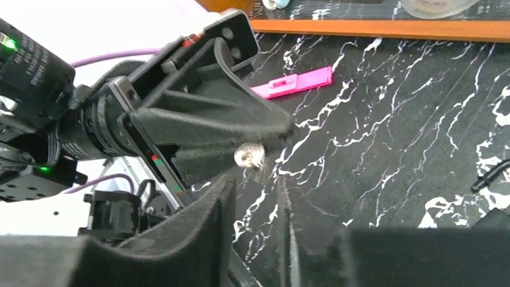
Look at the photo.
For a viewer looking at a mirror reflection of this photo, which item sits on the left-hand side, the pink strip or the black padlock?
the black padlock
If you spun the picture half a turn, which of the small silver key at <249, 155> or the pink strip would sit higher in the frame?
the small silver key
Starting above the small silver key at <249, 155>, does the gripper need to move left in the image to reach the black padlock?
no
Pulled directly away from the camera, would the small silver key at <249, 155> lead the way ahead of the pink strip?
no
